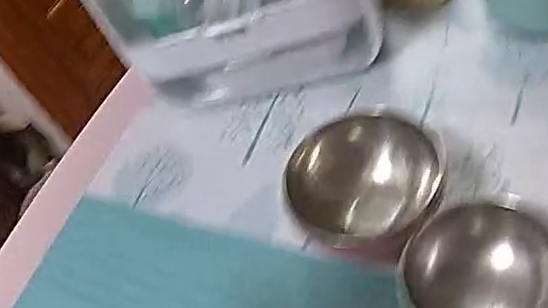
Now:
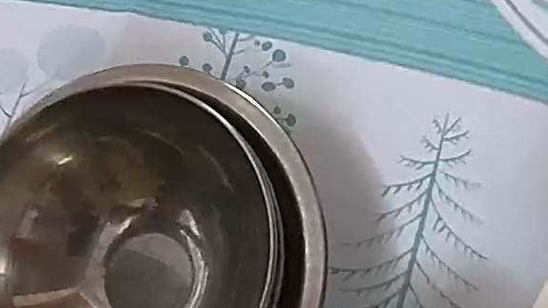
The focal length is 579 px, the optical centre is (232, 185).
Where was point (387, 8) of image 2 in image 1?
out of view
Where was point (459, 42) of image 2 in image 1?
out of view
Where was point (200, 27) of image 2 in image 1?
out of view
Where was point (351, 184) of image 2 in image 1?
out of view
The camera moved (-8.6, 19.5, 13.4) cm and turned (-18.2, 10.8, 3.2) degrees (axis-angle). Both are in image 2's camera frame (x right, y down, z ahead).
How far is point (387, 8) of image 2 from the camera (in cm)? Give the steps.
Same point in image 1: out of view, so can't triangulate
Estimated depth: about 25.0 cm
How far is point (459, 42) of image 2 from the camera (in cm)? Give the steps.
Same point in image 1: out of view, so can't triangulate
Estimated depth: about 23.5 cm
